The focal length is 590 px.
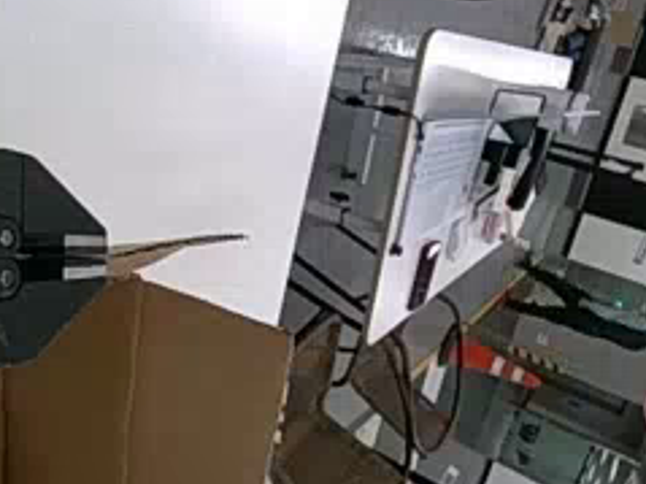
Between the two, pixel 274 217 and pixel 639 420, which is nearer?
pixel 274 217

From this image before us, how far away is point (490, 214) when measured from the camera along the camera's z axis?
157.7cm

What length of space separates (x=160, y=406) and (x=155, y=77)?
0.208 metres

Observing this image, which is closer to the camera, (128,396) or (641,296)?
(128,396)

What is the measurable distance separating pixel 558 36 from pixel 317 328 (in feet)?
12.305

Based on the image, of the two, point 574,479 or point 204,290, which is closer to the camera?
point 204,290

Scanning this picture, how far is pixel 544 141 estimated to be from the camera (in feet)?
4.326

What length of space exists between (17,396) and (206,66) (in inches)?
9.11

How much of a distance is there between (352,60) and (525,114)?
0.989 m

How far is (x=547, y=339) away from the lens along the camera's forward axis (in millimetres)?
7678

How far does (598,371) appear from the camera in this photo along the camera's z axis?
739.5cm

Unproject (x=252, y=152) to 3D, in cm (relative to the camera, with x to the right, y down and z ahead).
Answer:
(-5.5, -7.0, 46.6)

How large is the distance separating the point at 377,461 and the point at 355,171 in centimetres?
109.6

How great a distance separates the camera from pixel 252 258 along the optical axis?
51.2 cm

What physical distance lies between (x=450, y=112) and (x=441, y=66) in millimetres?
119

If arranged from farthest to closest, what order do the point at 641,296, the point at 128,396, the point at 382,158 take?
1. the point at 641,296
2. the point at 382,158
3. the point at 128,396

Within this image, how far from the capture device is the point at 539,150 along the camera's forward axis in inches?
52.12

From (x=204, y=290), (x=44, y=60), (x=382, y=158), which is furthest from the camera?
(x=382, y=158)

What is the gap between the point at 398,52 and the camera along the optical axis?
2479 millimetres

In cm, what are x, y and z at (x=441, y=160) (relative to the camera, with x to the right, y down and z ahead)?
(22.8, -15.5, 111.7)

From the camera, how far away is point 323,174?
2.194m

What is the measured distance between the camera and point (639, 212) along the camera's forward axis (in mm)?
8740

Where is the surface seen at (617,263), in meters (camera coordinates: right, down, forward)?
(4.641, 0.340, 9.033)
